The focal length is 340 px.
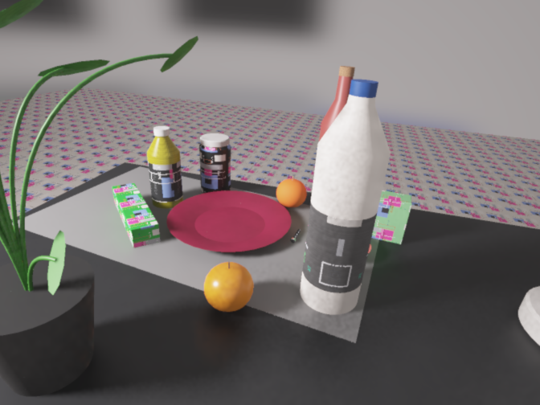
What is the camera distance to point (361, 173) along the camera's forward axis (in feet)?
1.273

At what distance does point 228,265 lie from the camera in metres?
0.462

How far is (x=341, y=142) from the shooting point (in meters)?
0.387

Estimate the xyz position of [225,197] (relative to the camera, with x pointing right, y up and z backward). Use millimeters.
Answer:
(-100, 12, -773)

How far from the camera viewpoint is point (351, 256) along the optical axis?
0.441 meters

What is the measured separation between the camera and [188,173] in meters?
0.918

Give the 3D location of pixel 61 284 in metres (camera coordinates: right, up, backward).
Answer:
(-0.216, -0.085, -0.356)

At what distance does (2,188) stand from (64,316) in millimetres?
128

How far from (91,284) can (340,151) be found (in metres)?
0.304

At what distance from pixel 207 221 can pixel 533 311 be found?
55.0cm

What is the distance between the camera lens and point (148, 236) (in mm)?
607

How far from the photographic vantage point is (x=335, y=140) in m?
0.392

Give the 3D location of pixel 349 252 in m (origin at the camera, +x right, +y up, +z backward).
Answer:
(0.102, -0.065, -0.437)

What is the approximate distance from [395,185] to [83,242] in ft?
8.352

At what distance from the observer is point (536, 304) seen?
476 mm

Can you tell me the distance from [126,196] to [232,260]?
27.6 cm

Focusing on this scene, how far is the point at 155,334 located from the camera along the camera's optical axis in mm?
438

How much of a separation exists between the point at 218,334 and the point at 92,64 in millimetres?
339
